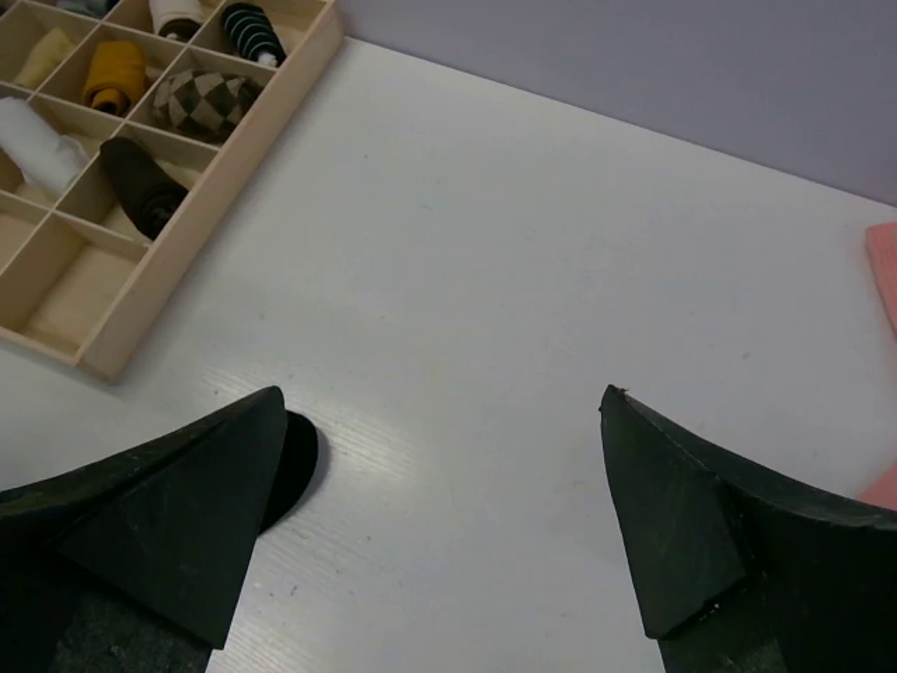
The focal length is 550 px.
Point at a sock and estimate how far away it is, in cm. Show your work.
Pixel: (247, 27)
Endpoints: (234, 45), (271, 26)
Span in pixels = sqrt((271 - 234)**2 + (45 - 26)**2) = 42 px
Actual span ~ 4.2 cm
Depth = focal length * actual span / span in pixels = 550 * 4.2 / 42 = 55.0 cm
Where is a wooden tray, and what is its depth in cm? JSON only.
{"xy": [86, 283], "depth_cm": 50.2}
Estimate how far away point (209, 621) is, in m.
0.107
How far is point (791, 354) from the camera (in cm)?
45.2
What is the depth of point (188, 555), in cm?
9.9
